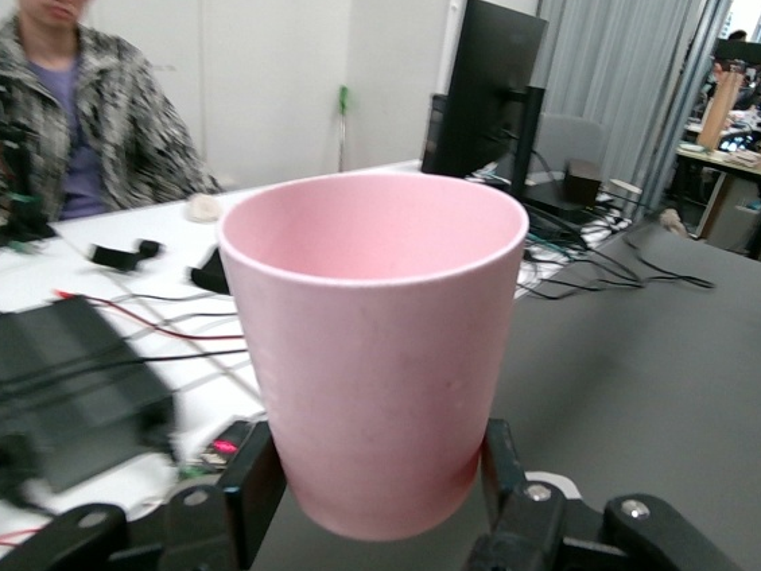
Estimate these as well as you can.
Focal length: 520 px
What's the distance from my viewpoint to the pink cup? -> 96 mm
What is the longest measurement of the pink cup? -> 96 mm
In this image, is the pink cup narrower than 100 mm? Write 1 for yes and 0 for no. -> 1
